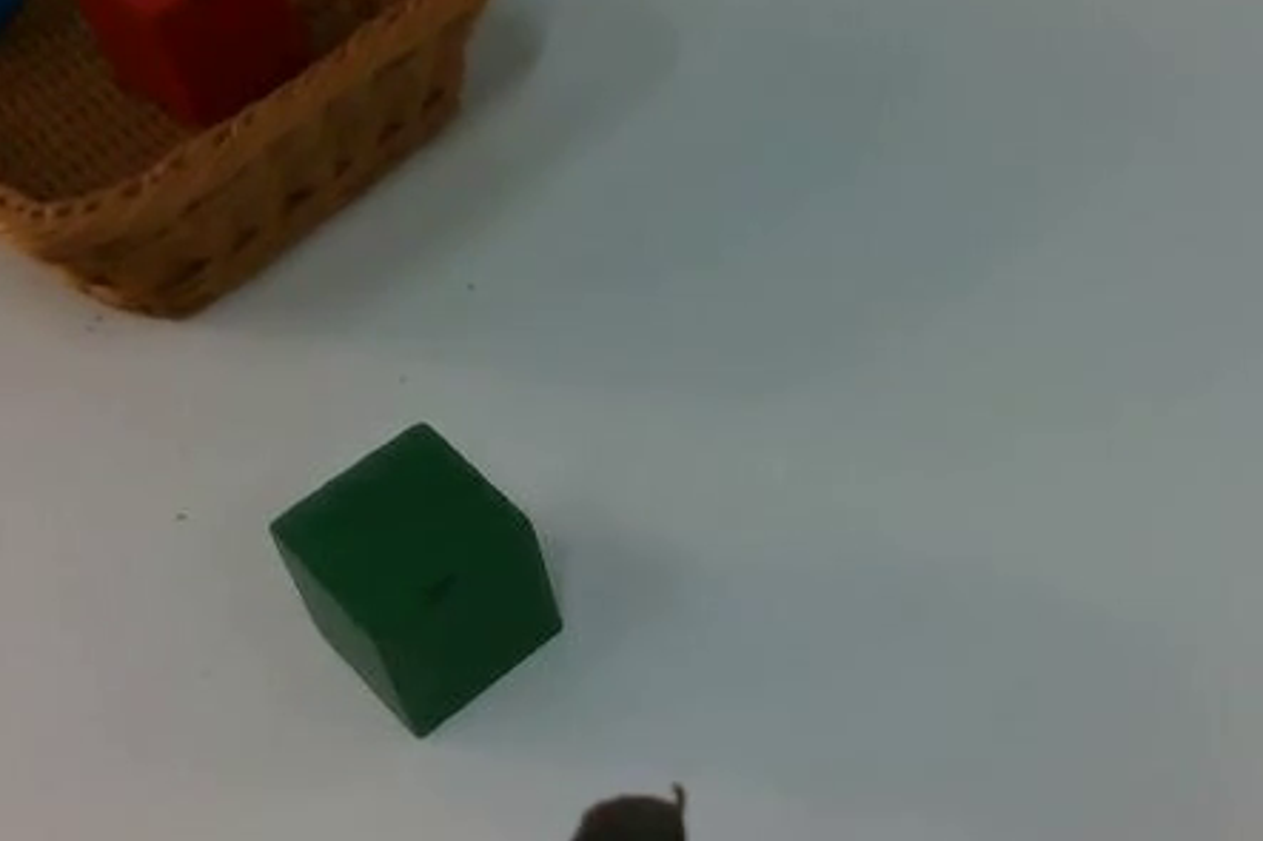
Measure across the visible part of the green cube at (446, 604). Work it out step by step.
Physical size ~ 6.7 cm
Endpoints: (347, 471), (501, 677)
Apparent size = sqrt((501 - 347)**2 + (677 - 471)**2) = 257 px
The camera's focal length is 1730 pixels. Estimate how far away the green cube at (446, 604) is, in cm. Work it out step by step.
Depth = focal length * physical size / apparent size = 1730 * 6.7 / 257 = 45.1 cm
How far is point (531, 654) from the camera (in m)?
0.464
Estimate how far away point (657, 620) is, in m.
0.468
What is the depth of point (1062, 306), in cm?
53.2
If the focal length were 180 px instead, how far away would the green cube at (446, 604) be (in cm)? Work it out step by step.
Depth = focal length * physical size / apparent size = 180 * 6.7 / 257 = 4.7 cm
